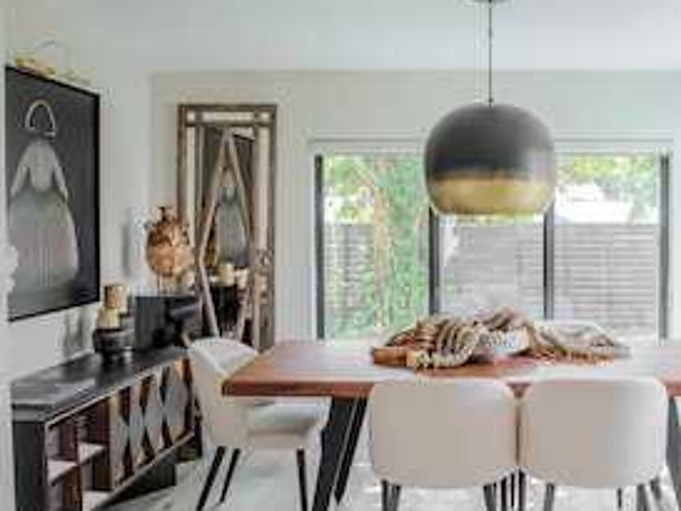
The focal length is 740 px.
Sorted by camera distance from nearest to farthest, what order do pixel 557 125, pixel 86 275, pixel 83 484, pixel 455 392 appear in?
pixel 455 392
pixel 83 484
pixel 86 275
pixel 557 125

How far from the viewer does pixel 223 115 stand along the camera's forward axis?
4.87 meters

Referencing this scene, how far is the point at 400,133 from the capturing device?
476 centimetres

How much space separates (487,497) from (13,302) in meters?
2.07

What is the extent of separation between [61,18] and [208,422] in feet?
6.78

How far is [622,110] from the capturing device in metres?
4.52

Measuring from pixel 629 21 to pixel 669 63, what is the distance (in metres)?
0.99

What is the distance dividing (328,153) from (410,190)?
59 cm

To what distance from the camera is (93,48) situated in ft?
13.5

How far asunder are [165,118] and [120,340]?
5.85 ft

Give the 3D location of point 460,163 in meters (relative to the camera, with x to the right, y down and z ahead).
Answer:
(0.46, -0.35, 2.73)

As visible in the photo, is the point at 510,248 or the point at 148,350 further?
the point at 510,248

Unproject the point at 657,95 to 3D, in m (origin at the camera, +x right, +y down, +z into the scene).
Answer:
(2.05, -1.03, 4.47)

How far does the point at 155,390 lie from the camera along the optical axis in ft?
12.0

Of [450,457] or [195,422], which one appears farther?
[195,422]

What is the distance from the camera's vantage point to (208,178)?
190 inches

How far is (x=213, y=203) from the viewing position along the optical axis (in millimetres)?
4755

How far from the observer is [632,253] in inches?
184

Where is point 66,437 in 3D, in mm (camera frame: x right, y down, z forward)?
(-1018, 691, 3028)

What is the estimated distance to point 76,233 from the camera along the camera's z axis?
3801mm

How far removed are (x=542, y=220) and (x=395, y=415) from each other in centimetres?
262

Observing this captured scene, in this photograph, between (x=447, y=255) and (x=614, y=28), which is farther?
(x=447, y=255)

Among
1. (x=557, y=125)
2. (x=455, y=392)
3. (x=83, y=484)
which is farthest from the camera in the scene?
(x=557, y=125)
